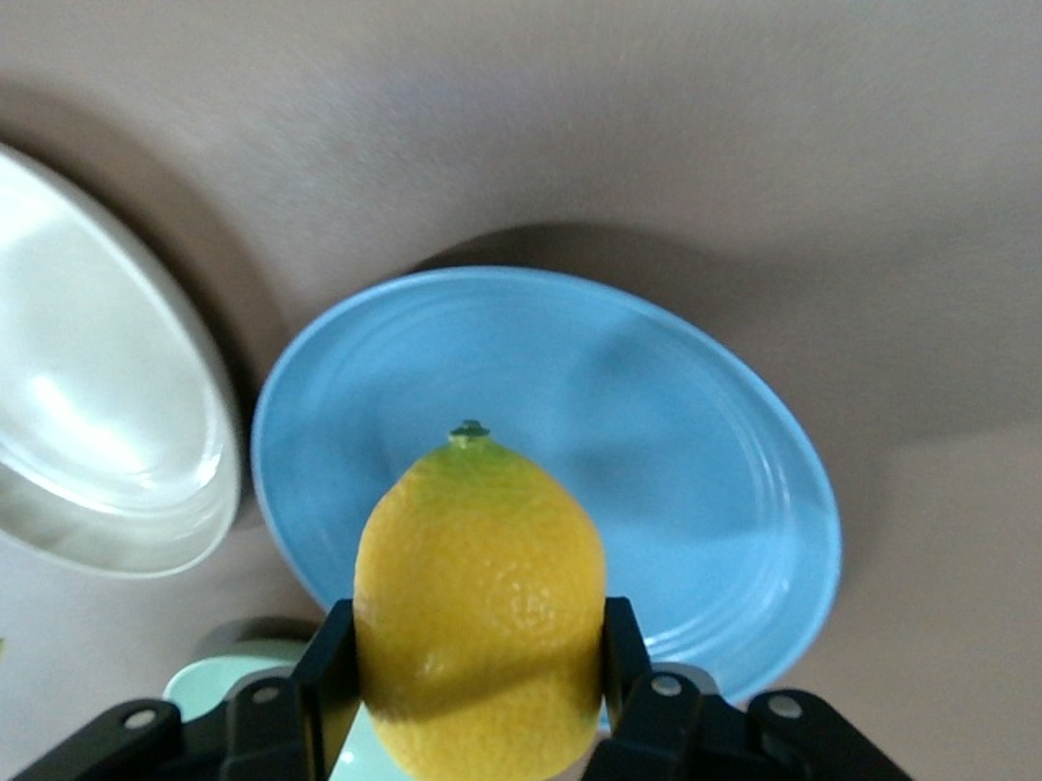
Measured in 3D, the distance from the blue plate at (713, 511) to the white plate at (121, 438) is 25.7 cm.
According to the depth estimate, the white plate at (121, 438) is 28.3 cm from the camera.
